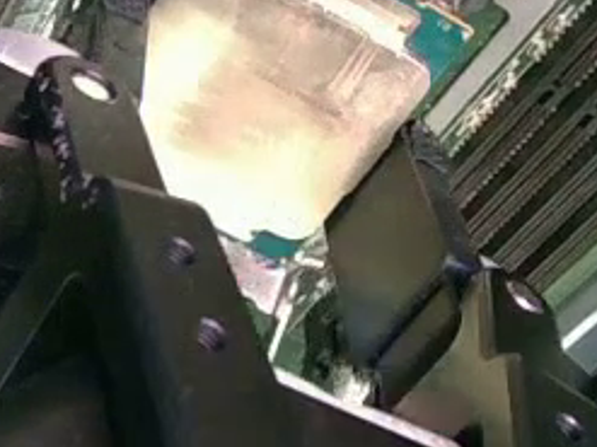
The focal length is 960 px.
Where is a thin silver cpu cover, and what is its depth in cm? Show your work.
Pixel: (281, 73)
Endpoints: (150, 27), (378, 152)
Span in the image = √((378 − 150)² + (152 − 27)²) = 260 px
Actual span ≈ 4.1 cm
Distance = focal length × actual span / span in the image = 960 × 4.1 / 260 = 15.1 cm
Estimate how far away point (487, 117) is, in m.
0.185
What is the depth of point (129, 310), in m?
0.077
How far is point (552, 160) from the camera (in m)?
0.188
